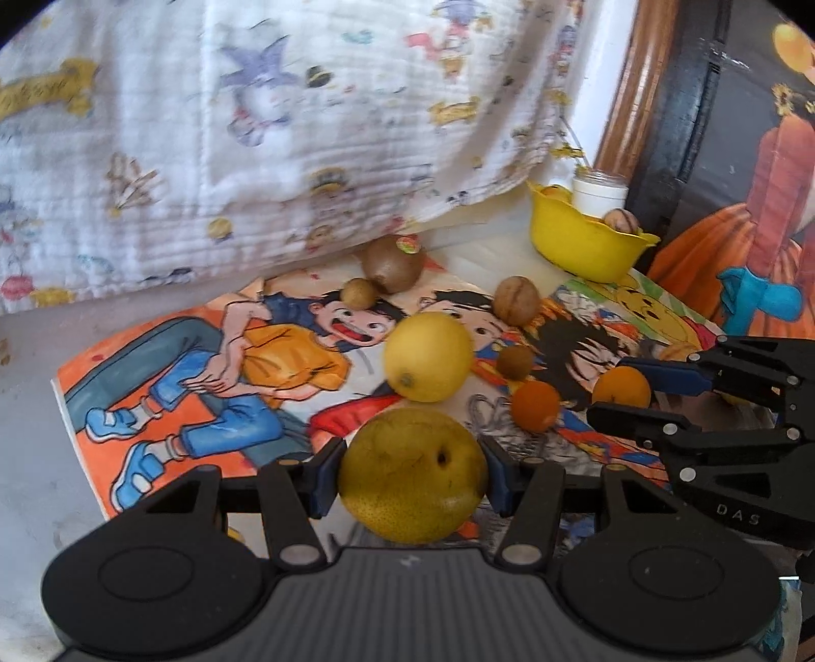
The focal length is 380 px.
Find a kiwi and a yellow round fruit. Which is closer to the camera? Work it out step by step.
Kiwi: pixel (392, 263), depth: about 31.5 cm
Yellow round fruit: pixel (428, 357), depth: about 21.1 cm
Compare the depths: 21.1 < 31.5
Closer: yellow round fruit
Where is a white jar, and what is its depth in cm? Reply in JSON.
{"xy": [599, 191], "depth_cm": 42.6}
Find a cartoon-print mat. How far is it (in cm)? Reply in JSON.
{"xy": [168, 367], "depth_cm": 19.5}
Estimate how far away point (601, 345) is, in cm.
36.0
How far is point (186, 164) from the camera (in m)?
0.152
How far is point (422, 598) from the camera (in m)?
0.049
